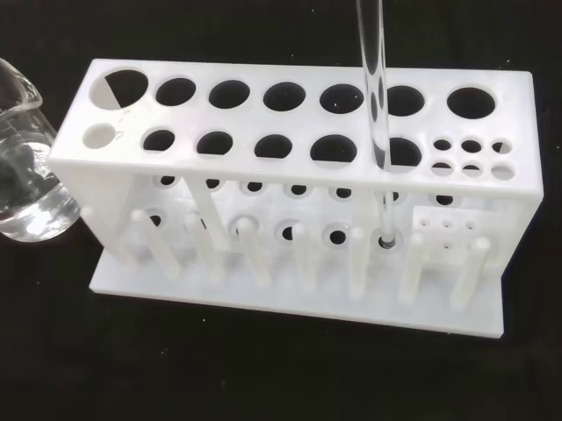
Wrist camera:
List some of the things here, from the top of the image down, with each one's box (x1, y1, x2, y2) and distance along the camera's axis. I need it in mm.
- glass stirring rod: [357, 0, 395, 248]; 172 mm
- clear glass beaker: [0, 59, 80, 242]; 327 mm

